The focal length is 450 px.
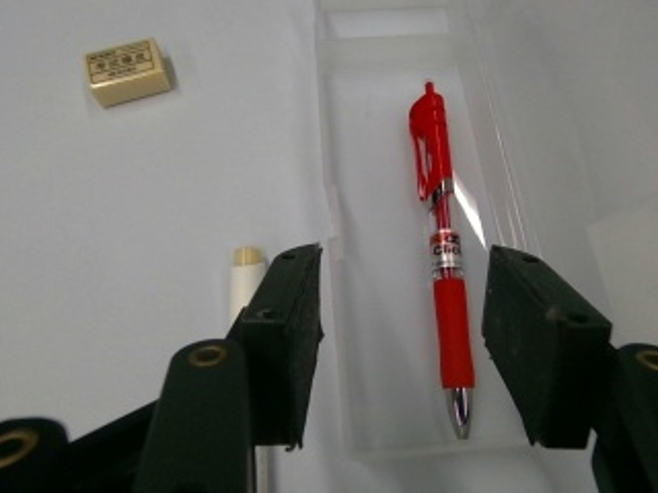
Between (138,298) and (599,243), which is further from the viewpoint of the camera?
(138,298)

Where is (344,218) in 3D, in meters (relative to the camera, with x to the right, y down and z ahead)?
(0.007, -0.011, 0.185)

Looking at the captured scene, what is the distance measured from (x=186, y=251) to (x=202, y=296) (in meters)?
0.021

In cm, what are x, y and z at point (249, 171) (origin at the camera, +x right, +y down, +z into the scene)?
(-3.4, -3.2, 19.6)

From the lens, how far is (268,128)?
204 mm

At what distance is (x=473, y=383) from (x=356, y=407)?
42 mm

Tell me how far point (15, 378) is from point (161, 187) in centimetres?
8.8

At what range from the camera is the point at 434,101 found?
191 mm

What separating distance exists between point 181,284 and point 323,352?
2.42 inches

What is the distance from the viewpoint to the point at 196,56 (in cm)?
22.3

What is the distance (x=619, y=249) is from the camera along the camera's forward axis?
0.129m

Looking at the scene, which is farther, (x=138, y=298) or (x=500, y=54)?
(x=500, y=54)

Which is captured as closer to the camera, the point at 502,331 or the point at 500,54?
the point at 502,331

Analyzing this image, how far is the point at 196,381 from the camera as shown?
0.210 ft

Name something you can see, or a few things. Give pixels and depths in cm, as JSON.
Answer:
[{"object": "case", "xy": [377, 339], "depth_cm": 16.6}]

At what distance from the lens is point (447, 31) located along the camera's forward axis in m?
0.222

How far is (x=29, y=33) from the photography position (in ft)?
0.764

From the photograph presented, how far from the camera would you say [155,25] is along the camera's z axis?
0.760 ft
